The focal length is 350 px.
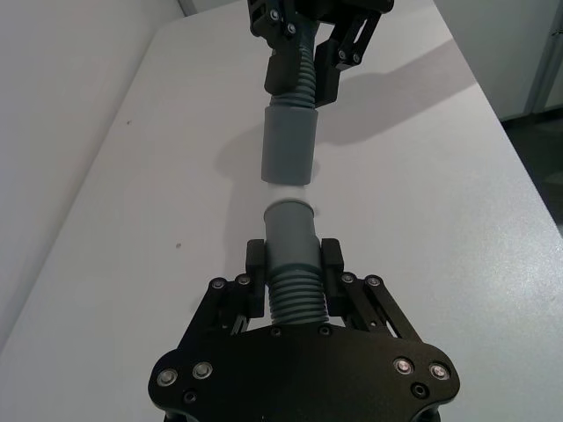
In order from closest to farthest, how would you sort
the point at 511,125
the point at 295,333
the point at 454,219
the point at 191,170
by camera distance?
1. the point at 295,333
2. the point at 454,219
3. the point at 191,170
4. the point at 511,125

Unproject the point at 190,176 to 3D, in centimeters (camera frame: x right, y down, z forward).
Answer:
(-9.3, -3.8, 35.9)

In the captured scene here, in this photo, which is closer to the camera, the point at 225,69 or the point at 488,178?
the point at 488,178

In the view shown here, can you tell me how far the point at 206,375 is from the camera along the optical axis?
0.100m

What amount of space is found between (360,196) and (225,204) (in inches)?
4.80

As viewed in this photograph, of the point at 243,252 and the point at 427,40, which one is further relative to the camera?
the point at 427,40

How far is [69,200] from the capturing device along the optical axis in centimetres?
39.8

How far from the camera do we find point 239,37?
0.522 m

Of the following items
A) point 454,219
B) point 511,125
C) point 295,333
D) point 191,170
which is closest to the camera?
point 295,333

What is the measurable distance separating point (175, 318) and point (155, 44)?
0.514 meters

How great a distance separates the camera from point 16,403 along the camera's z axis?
0.843ft

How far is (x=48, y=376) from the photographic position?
26.4 cm

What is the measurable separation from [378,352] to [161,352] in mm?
198

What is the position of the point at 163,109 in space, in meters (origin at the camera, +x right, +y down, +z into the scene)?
(-0.154, -0.135, 0.452)

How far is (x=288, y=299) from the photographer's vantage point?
151mm

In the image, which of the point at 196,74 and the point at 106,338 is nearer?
the point at 106,338

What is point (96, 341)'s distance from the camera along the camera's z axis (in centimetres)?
27.3

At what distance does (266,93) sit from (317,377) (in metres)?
0.367

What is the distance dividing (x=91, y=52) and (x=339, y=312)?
0.493 m

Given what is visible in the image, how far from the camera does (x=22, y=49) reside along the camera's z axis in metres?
0.366

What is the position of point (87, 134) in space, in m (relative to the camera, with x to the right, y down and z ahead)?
(-0.246, -0.100, 0.438)

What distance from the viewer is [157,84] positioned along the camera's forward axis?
499 millimetres

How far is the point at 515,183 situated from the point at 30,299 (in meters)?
0.427
